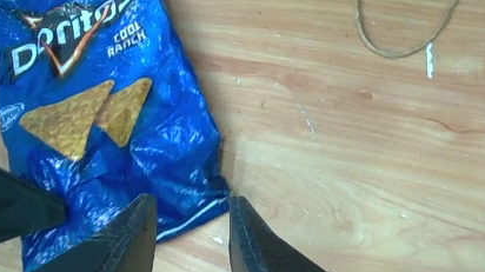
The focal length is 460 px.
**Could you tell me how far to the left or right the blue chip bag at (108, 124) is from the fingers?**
left: 6.7 centimeters

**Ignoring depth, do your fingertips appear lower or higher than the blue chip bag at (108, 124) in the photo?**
lower

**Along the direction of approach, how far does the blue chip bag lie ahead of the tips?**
about 14.4 centimeters

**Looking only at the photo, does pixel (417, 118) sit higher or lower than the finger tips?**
higher

